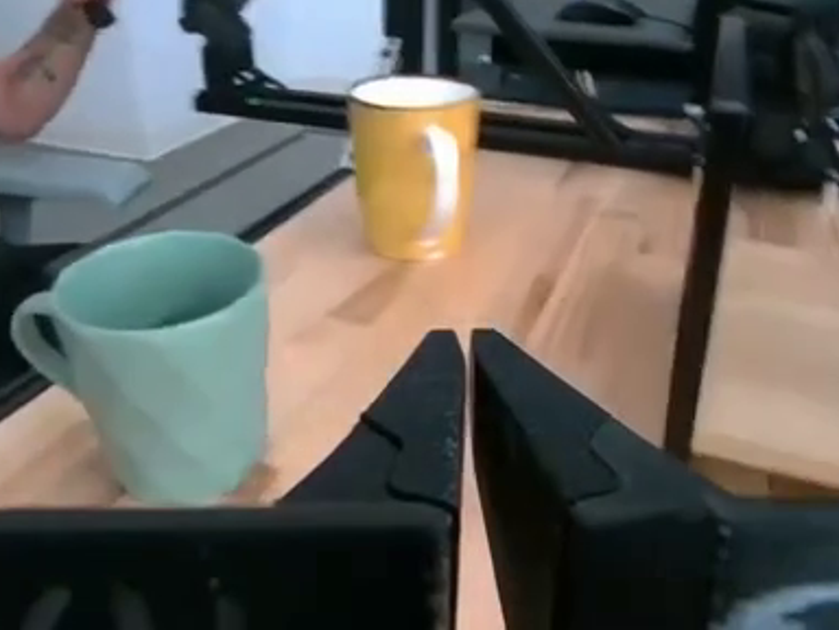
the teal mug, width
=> 9.0 centimeters.
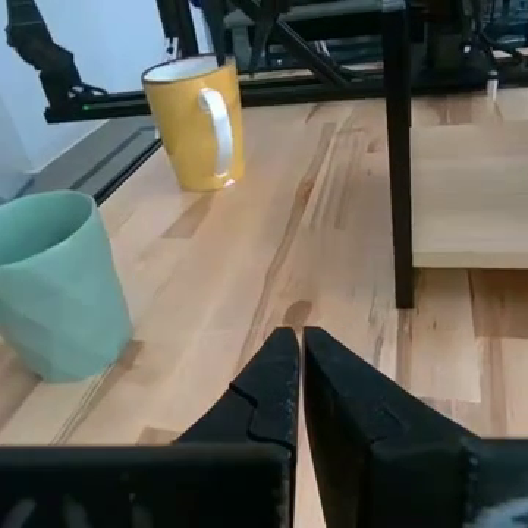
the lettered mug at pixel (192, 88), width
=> 8.1 centimeters.
